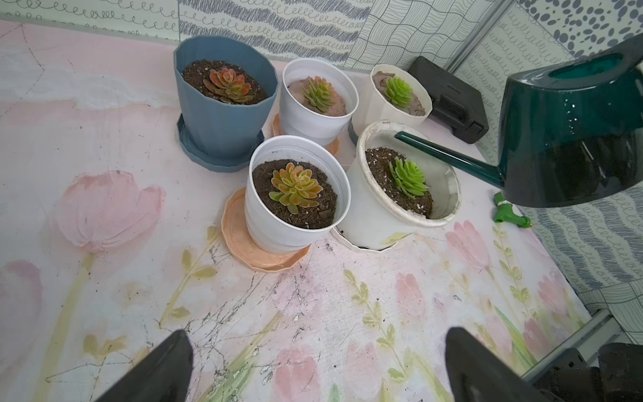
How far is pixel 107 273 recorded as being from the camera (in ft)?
0.990

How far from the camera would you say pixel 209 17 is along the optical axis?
1.724 feet

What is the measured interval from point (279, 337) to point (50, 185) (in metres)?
0.331

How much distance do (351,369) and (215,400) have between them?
0.167 meters

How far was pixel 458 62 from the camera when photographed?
0.860 m

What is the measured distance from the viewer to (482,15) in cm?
75.9

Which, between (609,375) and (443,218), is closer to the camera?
(443,218)

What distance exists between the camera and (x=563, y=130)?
0.978 ft

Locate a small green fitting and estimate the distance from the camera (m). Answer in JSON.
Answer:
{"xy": [508, 213], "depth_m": 0.630}

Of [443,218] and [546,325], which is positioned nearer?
[443,218]

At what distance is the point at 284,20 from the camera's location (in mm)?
578

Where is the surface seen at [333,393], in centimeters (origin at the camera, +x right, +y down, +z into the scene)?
(1.5, 22.2, 33.3)

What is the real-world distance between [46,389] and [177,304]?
11.8cm

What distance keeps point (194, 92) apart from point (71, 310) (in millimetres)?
256

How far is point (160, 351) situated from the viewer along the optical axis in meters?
0.082

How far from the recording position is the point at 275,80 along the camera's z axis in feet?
1.249

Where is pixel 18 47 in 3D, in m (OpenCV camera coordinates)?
(-0.455, -0.216, 0.385)

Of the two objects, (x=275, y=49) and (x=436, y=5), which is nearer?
(x=275, y=49)
